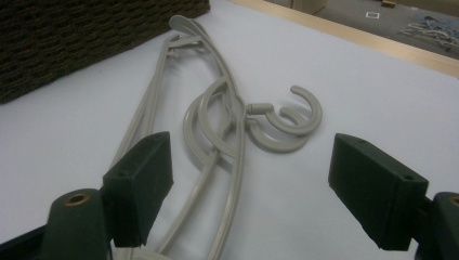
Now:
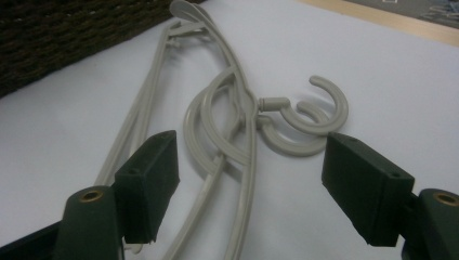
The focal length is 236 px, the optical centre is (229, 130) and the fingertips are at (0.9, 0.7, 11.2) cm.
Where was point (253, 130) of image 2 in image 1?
[242, 130]
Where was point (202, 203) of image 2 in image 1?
[199, 191]
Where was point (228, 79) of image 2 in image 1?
[222, 87]
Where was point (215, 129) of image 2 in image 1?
[211, 129]
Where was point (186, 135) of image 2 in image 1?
[185, 133]
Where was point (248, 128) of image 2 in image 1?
[238, 128]
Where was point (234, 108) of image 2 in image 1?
[226, 112]
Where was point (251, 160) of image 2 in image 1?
[240, 156]
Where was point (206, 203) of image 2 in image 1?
[202, 189]
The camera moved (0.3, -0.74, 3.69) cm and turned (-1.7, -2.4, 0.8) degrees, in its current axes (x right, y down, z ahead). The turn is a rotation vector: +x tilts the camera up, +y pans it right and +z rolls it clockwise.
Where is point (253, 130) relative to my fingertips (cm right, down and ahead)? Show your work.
Match in image 1: (242, 130)
Lens distortion: small
With the camera's turn undone = (242, 130) rotated by (1.7, 2.4, -0.8) degrees = (252, 123)
Parallax in y = 123 - 130 = -7 px, too small to triangulate
Depth by eye ≈ 20.7 cm
Right of the camera = (x - centre x) * depth / focal length = (253 - 229) * 20.7 / 236 = 2.1 cm
Down from the camera = (y - centre y) * depth / focal length = (130 - 130) * 20.7 / 236 = 0.0 cm
Offset = (right, down, depth) - fingertips = (2.1, 0.0, 20.7) - (0.9, 0.7, 11.2) = (1.2, -0.7, 9.5) cm
Would the fingertips close on that exact spot? no
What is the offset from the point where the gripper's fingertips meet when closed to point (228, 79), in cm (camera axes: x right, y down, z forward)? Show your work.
Match in image 1: (222, 87)
Lens distortion: small
With the camera's turn undone = (222, 87) rotated by (1.7, 2.4, -0.8) degrees = (231, 80)
Parallax in x = 231 - 228 = 3 px, too small to triangulate
Depth by eye ≈ 25.2 cm
Right of the camera = (x - centre x) * depth / focal length = (228 - 229) * 25.2 / 236 = -0.1 cm
Down from the camera = (y - centre y) * depth / focal length = (79 - 130) * 25.2 / 236 = -5.4 cm
Offset = (right, down, depth) - fingertips = (-0.1, -5.4, 25.2) - (0.9, 0.7, 11.2) = (-1.0, -6.1, 14.0) cm
Would the fingertips close on that exact spot? no
